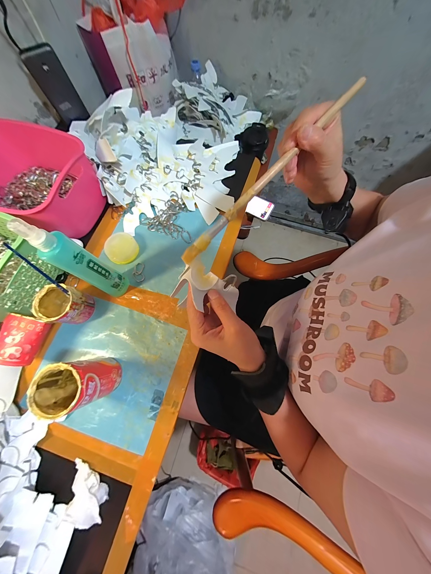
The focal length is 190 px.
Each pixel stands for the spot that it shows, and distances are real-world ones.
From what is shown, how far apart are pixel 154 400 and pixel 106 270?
24.9cm

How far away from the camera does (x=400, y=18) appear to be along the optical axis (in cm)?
40.7

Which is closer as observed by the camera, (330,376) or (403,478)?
(403,478)

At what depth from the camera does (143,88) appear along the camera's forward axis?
2.060 feet

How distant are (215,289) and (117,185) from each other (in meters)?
0.376

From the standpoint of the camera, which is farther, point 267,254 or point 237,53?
point 267,254

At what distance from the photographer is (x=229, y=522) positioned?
373 millimetres

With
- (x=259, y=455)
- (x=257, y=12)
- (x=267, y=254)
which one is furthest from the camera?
(x=267, y=254)

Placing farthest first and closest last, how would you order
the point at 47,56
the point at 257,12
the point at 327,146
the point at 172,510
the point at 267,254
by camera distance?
the point at 267,254, the point at 172,510, the point at 257,12, the point at 47,56, the point at 327,146

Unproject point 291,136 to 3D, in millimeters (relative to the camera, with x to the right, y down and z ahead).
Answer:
(80, -160, 200)

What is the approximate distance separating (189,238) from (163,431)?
15.05 inches

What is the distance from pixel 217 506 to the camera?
395 millimetres

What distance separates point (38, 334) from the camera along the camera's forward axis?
31.2cm

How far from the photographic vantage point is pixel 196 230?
0.445 m

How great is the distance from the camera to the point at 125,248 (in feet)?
1.333

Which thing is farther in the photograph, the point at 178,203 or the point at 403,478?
the point at 178,203

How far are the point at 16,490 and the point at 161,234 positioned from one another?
494mm

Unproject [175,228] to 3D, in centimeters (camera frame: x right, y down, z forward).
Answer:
(-9.6, -14.0, 44.8)

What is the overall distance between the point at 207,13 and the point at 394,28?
0.620m

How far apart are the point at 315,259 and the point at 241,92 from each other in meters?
0.742

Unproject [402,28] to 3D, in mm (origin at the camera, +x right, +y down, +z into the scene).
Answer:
(421, -585, 424)

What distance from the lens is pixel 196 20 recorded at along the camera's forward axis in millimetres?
673

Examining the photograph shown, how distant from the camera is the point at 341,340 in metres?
0.228
